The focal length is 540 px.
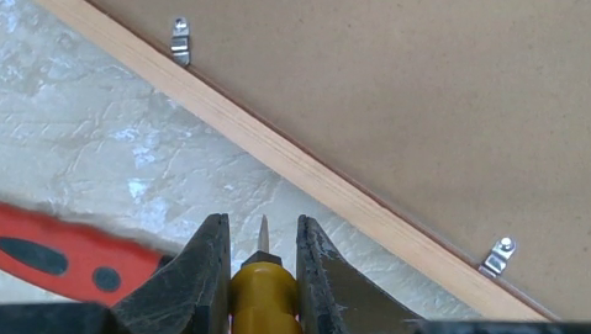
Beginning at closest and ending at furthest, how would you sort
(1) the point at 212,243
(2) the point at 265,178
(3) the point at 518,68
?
(1) the point at 212,243
(3) the point at 518,68
(2) the point at 265,178

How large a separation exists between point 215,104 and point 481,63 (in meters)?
0.115

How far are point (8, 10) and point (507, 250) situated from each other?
0.876ft

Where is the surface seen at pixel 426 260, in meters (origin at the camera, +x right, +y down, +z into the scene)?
(0.055, 0.039, 0.230)

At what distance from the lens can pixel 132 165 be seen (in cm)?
26.2

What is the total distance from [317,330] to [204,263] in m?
0.032

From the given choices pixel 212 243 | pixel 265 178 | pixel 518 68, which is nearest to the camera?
pixel 212 243

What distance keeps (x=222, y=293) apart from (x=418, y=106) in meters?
0.158

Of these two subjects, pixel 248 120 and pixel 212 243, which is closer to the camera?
pixel 212 243

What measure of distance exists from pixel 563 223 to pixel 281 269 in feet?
0.543

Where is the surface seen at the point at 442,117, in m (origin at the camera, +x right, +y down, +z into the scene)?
(0.063, -0.021, 0.233)

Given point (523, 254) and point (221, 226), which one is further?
point (523, 254)

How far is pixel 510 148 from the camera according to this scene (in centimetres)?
23.1

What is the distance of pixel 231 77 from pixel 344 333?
18.7 centimetres

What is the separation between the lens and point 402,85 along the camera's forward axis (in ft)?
0.765

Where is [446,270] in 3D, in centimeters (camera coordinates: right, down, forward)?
(6.3, 4.3, 23.0)

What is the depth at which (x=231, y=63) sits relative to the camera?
242mm

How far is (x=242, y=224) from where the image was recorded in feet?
0.848

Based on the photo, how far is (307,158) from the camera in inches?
9.18

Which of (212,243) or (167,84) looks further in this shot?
(167,84)

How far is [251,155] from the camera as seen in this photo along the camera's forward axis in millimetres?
254

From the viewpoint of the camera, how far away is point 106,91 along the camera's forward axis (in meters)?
0.260

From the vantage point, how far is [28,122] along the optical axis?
267mm
